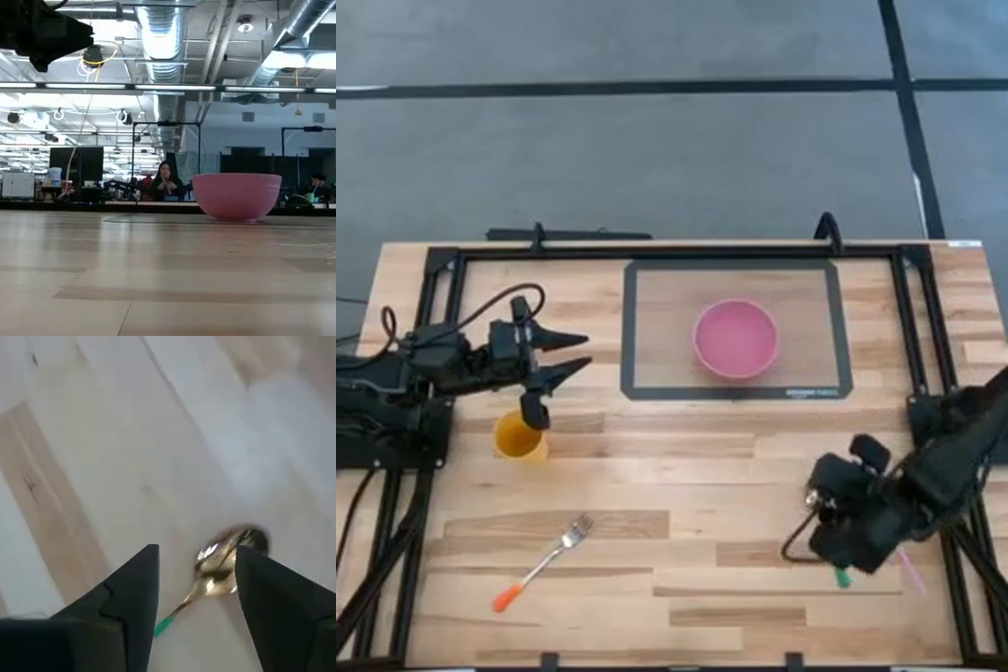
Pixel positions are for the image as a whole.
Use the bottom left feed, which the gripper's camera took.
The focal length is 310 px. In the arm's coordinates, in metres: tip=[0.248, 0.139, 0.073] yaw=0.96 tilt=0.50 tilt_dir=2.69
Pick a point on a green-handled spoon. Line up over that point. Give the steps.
Green-handled spoon: pixel (223, 560)
Where the gripper would land: (198, 552)
Gap right in the picture ≈ 0.016 m
Gap up in the picture ≈ -0.004 m
Picture right, in the arm's axes = (cos(yaw), sin(yaw)) = (cos(0.96), sin(0.96)) = (0.574, 0.819)
Picture up, in the arm's axes = (-sin(yaw), cos(yaw)) = (-0.819, 0.574)
Move = gap right * picture right + gap up * picture up = 0.016 * (0.574, 0.819) + (-0.004) * (-0.819, 0.574) = (0.012, 0.011) m
Target = tip + move = (0.248, 0.139) + (0.012, 0.011) = (0.260, 0.150) m
Distance to move = sqrt(0.012^2 + 0.011^2) = 0.016 m
Lined up already (within 0.02 m)? 0.016 < 0.02, so yes
